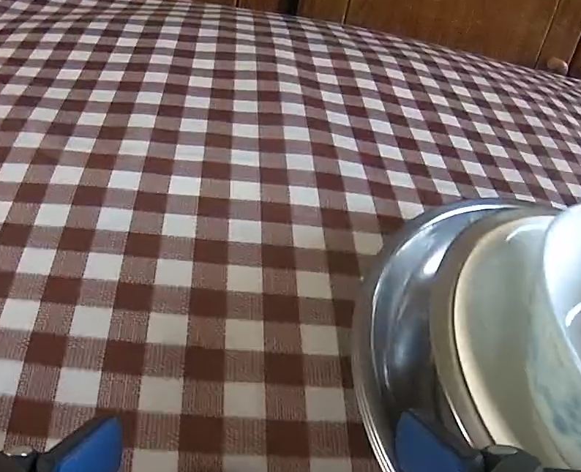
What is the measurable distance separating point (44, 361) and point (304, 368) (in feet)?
0.340

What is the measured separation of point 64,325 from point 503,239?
0.177 meters

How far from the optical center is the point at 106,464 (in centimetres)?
12.5

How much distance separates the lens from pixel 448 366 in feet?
0.506

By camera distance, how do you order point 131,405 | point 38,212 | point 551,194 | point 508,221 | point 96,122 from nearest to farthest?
point 131,405 → point 508,221 → point 38,212 → point 96,122 → point 551,194

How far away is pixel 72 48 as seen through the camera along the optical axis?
1.270 ft

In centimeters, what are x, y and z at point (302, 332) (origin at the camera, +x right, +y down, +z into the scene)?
(0.5, 4.0, 22.6)

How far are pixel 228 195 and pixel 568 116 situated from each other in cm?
37.8

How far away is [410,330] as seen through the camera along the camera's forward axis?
20.1 centimetres

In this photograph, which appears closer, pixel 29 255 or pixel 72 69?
pixel 29 255

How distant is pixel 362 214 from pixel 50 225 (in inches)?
6.31

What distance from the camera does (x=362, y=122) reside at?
14.59 inches

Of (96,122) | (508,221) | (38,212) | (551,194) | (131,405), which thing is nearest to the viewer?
(131,405)

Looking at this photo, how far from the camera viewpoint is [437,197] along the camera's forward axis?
1.050ft

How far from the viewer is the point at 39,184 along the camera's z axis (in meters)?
0.263

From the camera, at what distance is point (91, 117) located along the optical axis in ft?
1.044

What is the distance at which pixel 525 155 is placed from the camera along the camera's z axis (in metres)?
0.395

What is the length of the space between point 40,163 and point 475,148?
0.291 meters

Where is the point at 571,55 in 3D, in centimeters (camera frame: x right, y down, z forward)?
(39.5, -26.2, 66.7)

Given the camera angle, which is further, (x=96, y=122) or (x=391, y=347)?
(x=96, y=122)

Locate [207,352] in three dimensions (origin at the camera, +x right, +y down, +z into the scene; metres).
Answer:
(-0.033, 0.046, 0.210)

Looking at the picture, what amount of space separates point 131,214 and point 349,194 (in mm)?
119

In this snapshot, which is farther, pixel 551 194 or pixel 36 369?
pixel 551 194
